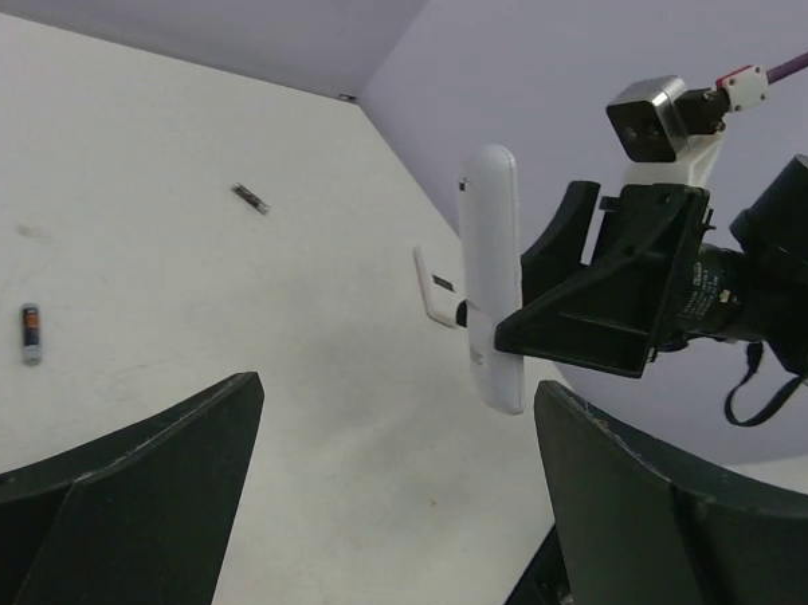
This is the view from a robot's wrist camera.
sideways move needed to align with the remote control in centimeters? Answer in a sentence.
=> The lateral move that lines the hand up with the remote control is 4.4 centimeters right.
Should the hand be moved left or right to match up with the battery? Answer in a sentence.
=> In the photo, the battery is found to the left of the gripper.
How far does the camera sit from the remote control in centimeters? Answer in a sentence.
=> From where the picture was taken, the remote control is about 26.3 centimeters away.
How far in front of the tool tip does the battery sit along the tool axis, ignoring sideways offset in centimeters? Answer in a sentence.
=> Moving straight along its axis, the tool tip reaches the level of the battery after 11.7 centimeters.
